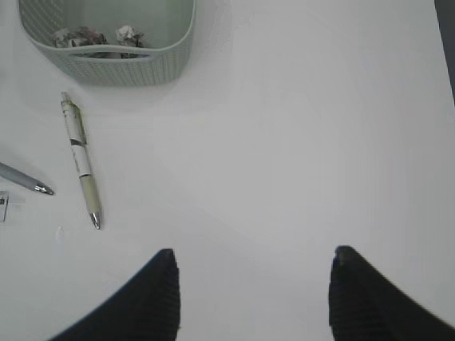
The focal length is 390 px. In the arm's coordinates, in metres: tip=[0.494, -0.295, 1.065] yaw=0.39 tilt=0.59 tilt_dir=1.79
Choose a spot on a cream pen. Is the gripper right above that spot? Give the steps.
Cream pen: at (81, 162)
Going straight down, the gripper lands at: (215, 244)
Gap right in the image: about -0.137 m
Gap up in the image: about 0.083 m
Image right, in the arm's axes = (cos(yaw), sin(yaw)) = (cos(0.39), sin(0.39)) = (0.925, 0.380)
Image up, in the arm's axes = (-sin(yaw), cos(yaw)) = (-0.380, 0.925)
Move = gap right * image right + gap up * image up = -0.137 * (0.925, 0.380) + 0.083 * (-0.380, 0.925) = (-0.158, 0.025) m
Goal = tip + move = (0.494, -0.295) + (-0.158, 0.025) = (0.336, -0.270) m
Distance to move = sqrt((-0.158)^2 + 0.025^2) = 0.160 m
Lined up (within 0.02 m)? 0.160 >= 0.02, so no
